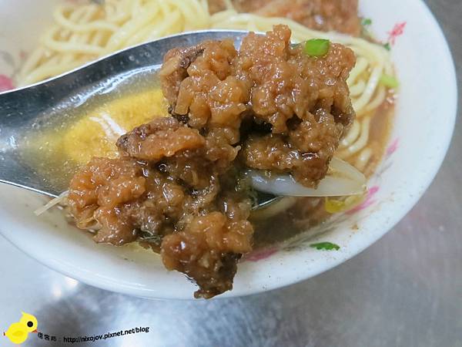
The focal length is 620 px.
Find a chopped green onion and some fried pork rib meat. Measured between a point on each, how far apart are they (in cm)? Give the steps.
Chopped green onion: pixel (325, 246), depth ≈ 15.8 cm
Fried pork rib meat: pixel (215, 150), depth ≈ 14.2 cm
Difference in the image plane ≈ 3.7 cm
Depth difference = 15.8 − 14.2 = 1.6 cm
Distance = √(difference in the image plane² + depth difference²) = √(3.7² + 1.6²) = 4.0 cm
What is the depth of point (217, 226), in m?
0.137
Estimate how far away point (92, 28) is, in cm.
21.5
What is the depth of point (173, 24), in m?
0.213
